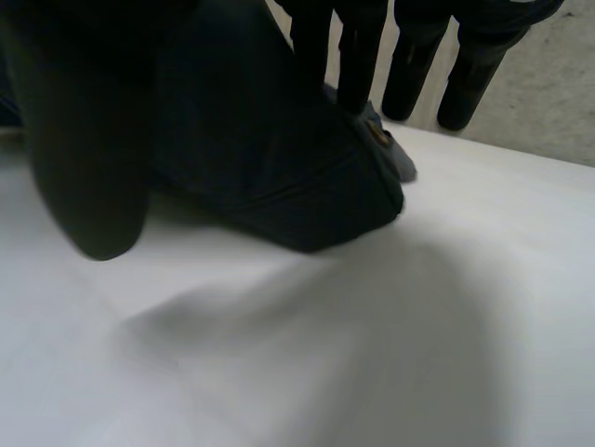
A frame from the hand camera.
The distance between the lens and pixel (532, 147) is 49.7 centimeters.
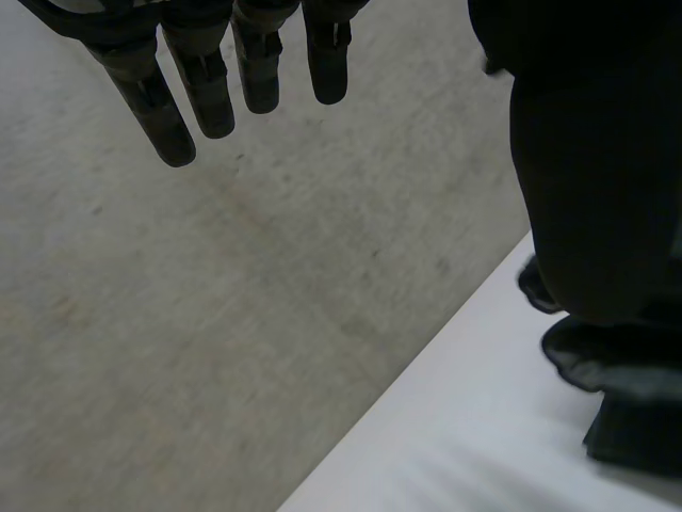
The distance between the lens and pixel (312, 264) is 66.1 centimeters.
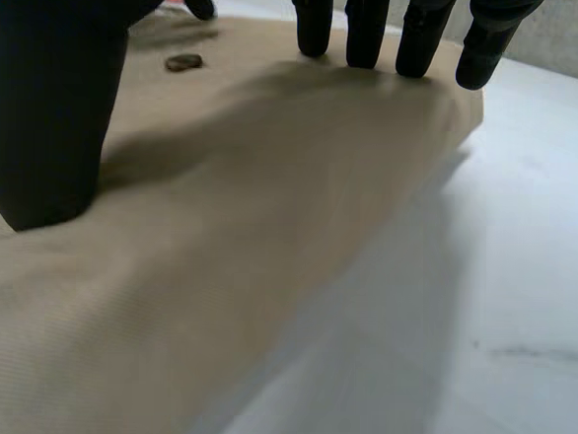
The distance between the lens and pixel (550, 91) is 41.3 centimeters.
